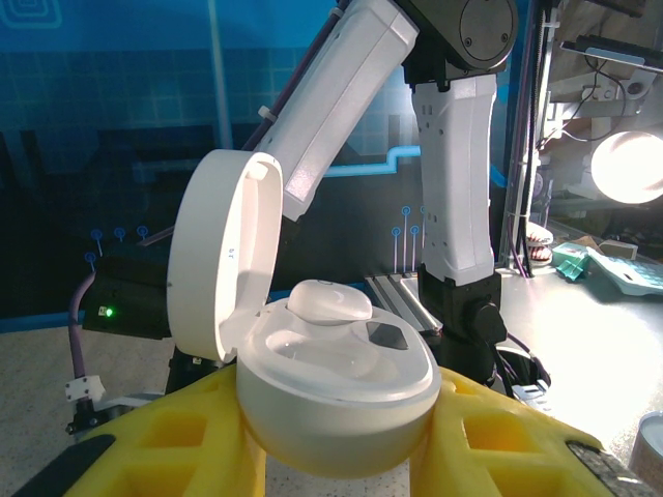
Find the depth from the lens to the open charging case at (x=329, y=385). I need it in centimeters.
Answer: roughly 6.3 cm
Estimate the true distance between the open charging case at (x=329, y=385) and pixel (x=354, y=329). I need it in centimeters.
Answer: roughly 2.4 cm
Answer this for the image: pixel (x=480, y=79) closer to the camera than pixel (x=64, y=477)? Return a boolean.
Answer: false
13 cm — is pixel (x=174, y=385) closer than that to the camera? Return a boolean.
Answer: false
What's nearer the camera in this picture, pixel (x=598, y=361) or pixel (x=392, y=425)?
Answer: pixel (x=392, y=425)
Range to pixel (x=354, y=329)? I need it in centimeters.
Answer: roughly 8.6 cm
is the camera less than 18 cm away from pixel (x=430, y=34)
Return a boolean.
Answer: false
